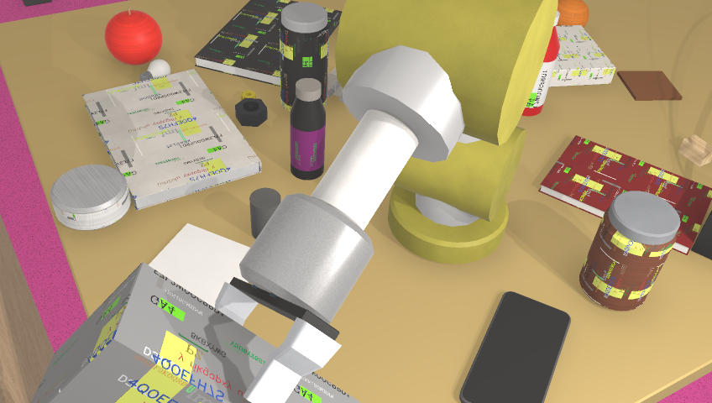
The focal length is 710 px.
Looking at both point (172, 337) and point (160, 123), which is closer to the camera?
point (172, 337)

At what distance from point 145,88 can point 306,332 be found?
0.726 metres

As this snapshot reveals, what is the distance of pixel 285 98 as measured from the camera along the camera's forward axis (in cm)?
98.9

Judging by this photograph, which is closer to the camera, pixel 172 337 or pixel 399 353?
pixel 172 337

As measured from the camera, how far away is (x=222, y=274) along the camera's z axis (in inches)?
30.32

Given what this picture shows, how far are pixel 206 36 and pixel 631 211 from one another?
28.86 inches

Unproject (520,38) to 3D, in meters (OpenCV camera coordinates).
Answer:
(0.096, -0.096, 0.414)

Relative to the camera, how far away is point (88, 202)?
79.5 cm

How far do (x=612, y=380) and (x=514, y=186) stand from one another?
0.962 ft

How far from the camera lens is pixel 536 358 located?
706 millimetres

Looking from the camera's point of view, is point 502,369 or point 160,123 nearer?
point 502,369

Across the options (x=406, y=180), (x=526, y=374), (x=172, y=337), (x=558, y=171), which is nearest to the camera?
(x=172, y=337)

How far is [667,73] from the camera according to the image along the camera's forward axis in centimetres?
114.5

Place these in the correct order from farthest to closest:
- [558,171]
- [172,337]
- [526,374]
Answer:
[558,171]
[526,374]
[172,337]

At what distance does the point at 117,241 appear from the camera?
80.2 centimetres

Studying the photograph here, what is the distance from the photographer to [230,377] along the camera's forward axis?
383 mm

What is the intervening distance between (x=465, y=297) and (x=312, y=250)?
15.61 inches

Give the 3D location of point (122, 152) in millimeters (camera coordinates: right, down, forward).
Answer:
(-294, -62, 888)

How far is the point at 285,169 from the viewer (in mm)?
912

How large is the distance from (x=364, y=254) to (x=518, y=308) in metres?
0.375

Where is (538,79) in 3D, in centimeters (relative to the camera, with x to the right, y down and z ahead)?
(25.6, -17.1, 98.9)

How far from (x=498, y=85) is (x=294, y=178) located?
0.506 meters

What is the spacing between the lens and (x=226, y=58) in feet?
3.510
